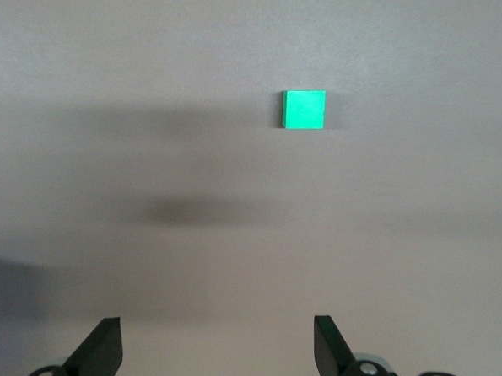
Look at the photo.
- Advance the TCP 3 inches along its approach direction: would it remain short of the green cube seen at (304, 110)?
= Yep.
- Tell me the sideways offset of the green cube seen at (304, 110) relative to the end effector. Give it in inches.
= 2.9 to the right
